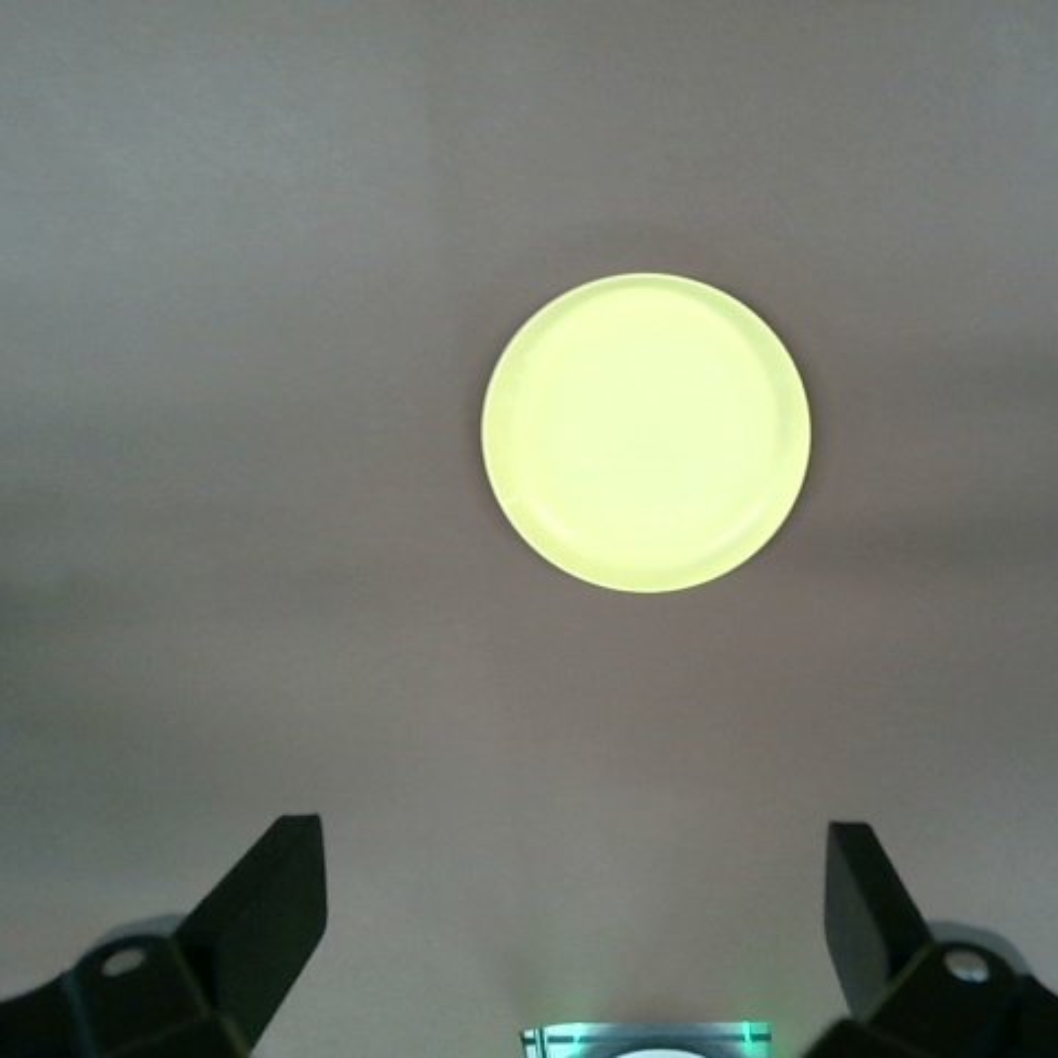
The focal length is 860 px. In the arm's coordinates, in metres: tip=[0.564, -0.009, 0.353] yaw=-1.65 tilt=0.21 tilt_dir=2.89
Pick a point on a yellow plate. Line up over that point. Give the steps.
Yellow plate: at (646, 419)
Going straight down, the gripper lands at: (638, 441)
Gap right in the picture ~ 0.005 m
Gap up in the picture ~ 0.012 m
Picture right, in the arm's axes = (cos(yaw), sin(yaw)) = (cos(-1.65), sin(-1.65)) = (-0.079, -0.997)
Picture up, in the arm's axes = (-sin(yaw), cos(yaw)) = (0.997, -0.079)
Move = gap right * picture right + gap up * picture up = 0.005 * (-0.079, -0.997) + 0.012 * (0.997, -0.079) = (0.012, -0.006) m
New position = tip + move = (0.564, -0.009) + (0.012, -0.006) = (0.576, -0.015) m
Length of the move = sqrt(0.012**2 + (-0.006)**2) = 0.013 m
Lined up before moving (within 0.02 m)? 0.013 < 0.02, so yes
